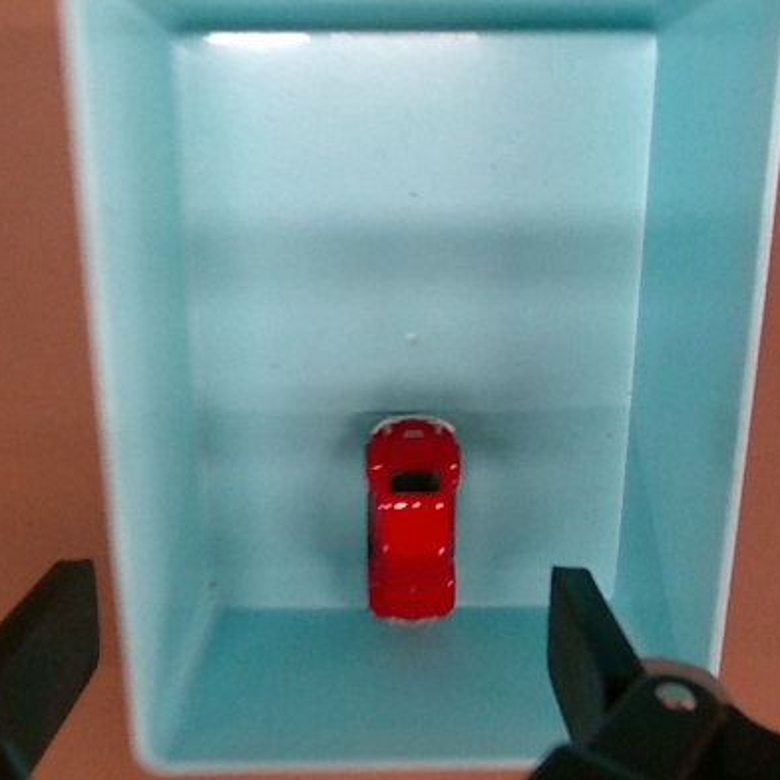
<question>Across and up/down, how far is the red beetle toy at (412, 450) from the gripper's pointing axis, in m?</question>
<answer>right: 0.028 m and down: 0.032 m</answer>
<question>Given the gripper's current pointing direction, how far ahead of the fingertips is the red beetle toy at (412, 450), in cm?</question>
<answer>19.8 cm</answer>
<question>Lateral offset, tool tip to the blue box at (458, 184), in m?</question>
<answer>right: 0.049 m</answer>
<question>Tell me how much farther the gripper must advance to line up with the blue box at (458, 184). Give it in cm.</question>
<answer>20.8 cm</answer>
